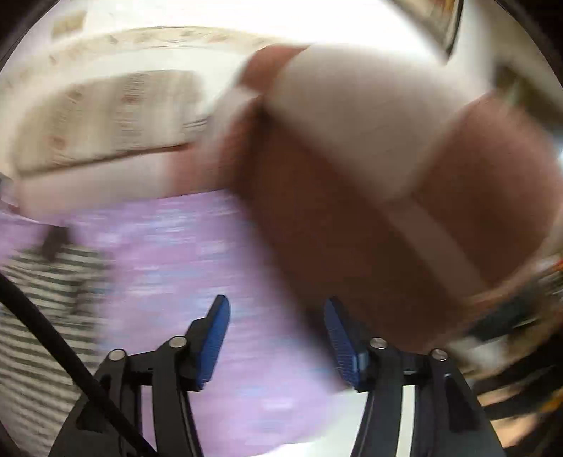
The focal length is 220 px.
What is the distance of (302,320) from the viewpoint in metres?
0.476

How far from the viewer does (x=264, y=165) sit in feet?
2.188

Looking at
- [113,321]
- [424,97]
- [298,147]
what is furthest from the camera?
[298,147]

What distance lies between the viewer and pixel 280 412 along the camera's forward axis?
29.8 centimetres

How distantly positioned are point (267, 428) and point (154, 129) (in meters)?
0.813

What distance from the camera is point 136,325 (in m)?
0.338

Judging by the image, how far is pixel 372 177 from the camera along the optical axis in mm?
329

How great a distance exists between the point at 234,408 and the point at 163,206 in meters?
0.586

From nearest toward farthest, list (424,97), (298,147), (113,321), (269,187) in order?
(424,97)
(113,321)
(298,147)
(269,187)

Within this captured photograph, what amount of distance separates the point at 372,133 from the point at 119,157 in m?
0.698

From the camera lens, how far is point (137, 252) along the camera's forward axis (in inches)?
18.32

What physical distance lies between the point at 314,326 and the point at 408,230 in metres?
0.309

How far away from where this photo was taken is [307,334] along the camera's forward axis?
0.451m

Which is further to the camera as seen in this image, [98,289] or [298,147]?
[298,147]

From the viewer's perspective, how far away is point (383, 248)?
0.341 m

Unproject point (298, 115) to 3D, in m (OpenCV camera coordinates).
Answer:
(0.038, -0.252, 0.442)

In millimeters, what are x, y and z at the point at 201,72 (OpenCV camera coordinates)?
(-304, -610, 645)

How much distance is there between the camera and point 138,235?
0.504 m

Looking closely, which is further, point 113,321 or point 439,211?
point 113,321

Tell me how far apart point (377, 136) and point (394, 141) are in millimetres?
30

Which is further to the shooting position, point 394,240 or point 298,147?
point 298,147

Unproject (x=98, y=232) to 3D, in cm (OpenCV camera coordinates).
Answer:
(-51.5, 0.3, 45.7)

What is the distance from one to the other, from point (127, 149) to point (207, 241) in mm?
402
